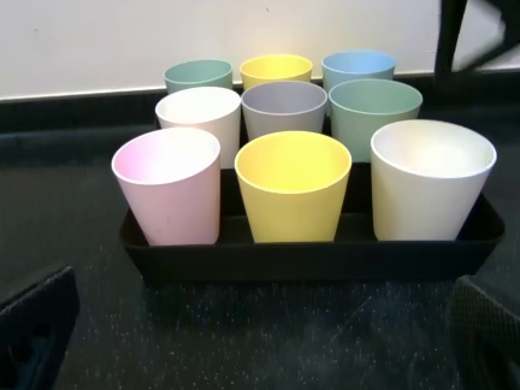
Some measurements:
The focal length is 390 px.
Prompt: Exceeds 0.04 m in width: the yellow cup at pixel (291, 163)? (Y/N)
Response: Y.

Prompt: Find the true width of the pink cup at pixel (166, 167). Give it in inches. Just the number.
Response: 2.6

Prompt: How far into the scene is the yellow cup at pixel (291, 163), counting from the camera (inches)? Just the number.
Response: 11.3

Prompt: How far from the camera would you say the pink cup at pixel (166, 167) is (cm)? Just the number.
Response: 29.5

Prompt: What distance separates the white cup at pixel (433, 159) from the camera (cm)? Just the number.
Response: 27.7

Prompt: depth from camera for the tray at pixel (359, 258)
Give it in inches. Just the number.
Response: 10.3

